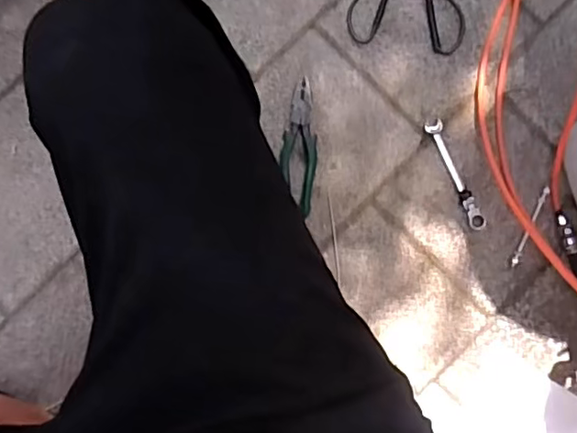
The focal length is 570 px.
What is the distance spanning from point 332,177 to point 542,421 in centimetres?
45.0

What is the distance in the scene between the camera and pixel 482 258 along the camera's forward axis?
851 millimetres

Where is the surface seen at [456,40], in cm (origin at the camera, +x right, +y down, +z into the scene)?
(25.6, -26.7, 85.2)

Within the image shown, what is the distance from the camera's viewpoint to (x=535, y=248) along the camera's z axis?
84.0 cm

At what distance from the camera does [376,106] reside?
856mm

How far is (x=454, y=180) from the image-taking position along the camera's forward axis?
2.800 ft

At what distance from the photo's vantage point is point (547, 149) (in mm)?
843

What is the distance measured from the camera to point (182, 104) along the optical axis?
14.45 inches

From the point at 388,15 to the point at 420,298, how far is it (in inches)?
16.95

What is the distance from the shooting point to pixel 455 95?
856mm

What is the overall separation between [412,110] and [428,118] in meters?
0.028

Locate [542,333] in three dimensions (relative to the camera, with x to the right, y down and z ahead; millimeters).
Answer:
(372, 170, 840)

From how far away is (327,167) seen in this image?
85.6 cm

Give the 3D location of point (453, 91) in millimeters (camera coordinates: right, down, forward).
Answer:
(251, -190, 855)

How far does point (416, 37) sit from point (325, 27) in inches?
5.55

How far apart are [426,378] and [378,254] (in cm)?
19.3

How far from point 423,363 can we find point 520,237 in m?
0.235

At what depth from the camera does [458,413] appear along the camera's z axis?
83.6 cm
